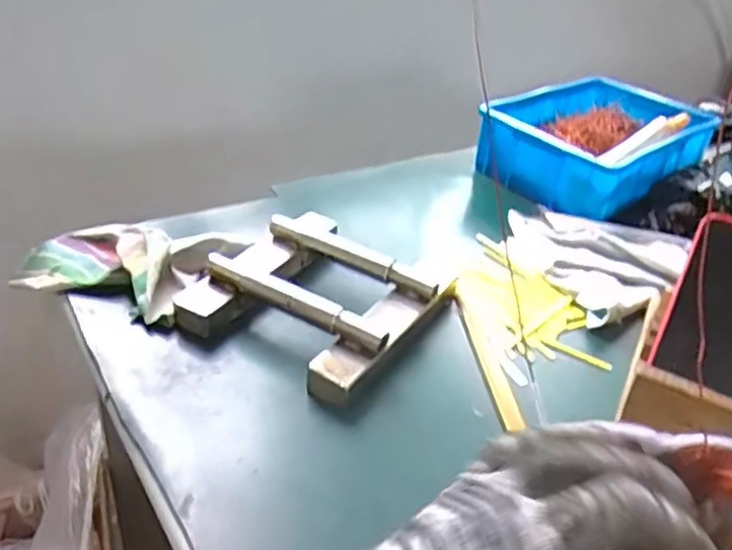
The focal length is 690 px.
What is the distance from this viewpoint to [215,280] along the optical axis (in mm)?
609

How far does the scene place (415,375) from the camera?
58.6 centimetres

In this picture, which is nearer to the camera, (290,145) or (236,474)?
(236,474)

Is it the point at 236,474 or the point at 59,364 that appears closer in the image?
the point at 236,474

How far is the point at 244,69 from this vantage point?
1.442 meters

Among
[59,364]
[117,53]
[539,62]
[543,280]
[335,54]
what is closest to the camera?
[543,280]

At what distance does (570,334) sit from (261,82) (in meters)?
1.053

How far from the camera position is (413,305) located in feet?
1.984

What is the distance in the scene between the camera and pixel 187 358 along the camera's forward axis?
566 millimetres

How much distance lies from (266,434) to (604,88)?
2.477ft

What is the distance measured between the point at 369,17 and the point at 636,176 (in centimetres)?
74.5

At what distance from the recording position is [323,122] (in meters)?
1.568

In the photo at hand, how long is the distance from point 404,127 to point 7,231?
896 millimetres

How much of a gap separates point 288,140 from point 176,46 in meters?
0.387

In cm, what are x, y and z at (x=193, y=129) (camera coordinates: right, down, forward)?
(-38.5, -32.4, 153.9)

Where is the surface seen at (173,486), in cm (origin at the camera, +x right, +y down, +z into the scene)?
(-12.7, 13.9, 45.5)

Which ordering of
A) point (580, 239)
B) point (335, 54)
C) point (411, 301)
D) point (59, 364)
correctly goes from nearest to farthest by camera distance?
point (411, 301)
point (580, 239)
point (59, 364)
point (335, 54)

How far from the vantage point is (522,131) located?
84.0cm

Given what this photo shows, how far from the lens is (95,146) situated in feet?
4.866

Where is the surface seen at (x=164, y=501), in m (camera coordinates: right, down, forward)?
(-0.132, 0.148, 0.453)

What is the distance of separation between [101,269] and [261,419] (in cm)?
22.2

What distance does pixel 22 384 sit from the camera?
1.171m

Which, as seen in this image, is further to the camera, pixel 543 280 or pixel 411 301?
pixel 543 280
